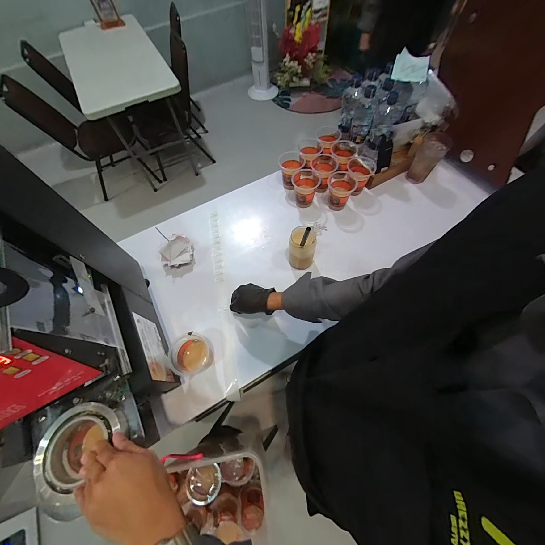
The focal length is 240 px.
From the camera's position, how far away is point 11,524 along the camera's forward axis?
3.525ft

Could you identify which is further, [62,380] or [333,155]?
[333,155]

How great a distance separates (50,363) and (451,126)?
121.8 cm

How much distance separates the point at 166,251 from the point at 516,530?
2.493 feet

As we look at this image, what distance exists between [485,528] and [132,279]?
26.96 inches

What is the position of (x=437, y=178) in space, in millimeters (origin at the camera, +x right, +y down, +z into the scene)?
(570, -325, 819)

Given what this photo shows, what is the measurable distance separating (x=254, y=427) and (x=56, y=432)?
1.096 meters

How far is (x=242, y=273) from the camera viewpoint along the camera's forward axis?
0.734 metres

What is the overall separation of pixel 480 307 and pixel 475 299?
0.40 inches

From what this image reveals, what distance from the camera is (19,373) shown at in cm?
29.9

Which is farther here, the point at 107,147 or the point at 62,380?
the point at 107,147

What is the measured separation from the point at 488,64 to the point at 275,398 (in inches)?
64.73

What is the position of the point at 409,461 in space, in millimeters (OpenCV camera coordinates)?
(126, 174, 217)

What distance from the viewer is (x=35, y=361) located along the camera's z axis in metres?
0.300

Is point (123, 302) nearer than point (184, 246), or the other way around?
point (123, 302)

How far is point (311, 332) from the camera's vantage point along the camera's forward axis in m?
0.638

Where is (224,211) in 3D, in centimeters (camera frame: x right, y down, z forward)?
(-16.3, -20.9, 80.6)

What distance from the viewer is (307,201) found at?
2.532 ft

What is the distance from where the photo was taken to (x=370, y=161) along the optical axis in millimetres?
792

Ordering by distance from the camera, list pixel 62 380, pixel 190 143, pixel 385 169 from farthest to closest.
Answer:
pixel 190 143 → pixel 385 169 → pixel 62 380

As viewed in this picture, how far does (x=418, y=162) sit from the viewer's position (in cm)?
77.3

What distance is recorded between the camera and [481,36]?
2.194ft

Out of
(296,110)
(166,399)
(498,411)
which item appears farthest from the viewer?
(296,110)
